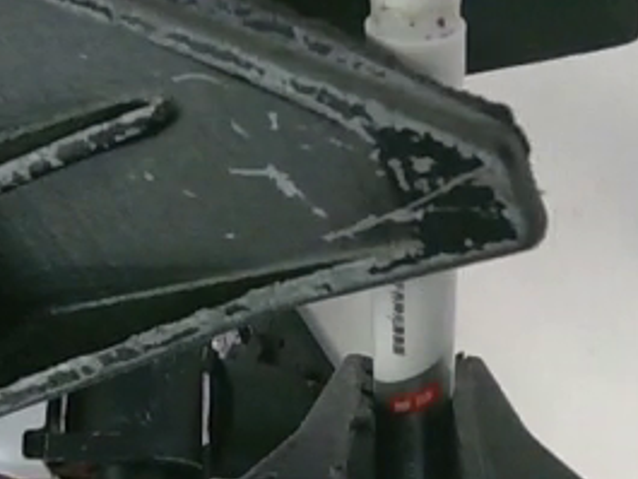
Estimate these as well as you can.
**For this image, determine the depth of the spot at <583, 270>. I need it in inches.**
I'd say 14.8 inches.

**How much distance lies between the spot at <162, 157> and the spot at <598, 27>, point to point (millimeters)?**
Around 64 millimeters.

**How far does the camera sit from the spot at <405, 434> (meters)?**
It's about 0.118 meters away.

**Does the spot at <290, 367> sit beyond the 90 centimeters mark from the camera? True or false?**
False

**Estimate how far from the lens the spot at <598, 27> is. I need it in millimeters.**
125 millimeters.

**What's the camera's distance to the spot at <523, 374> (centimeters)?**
It's about 39.2 centimeters away.

